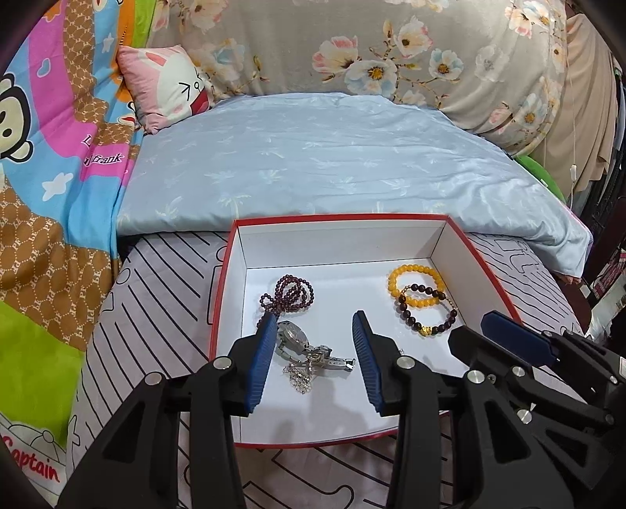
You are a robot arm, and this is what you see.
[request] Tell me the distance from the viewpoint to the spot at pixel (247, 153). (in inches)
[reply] 15.3 inches
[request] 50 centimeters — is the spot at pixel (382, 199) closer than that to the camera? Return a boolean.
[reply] true
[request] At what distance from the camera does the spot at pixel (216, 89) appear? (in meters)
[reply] 0.762 meters
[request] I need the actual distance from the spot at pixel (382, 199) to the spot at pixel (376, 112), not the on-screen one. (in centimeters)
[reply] 63.4 centimeters
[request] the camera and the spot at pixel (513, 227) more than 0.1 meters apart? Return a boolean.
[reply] true
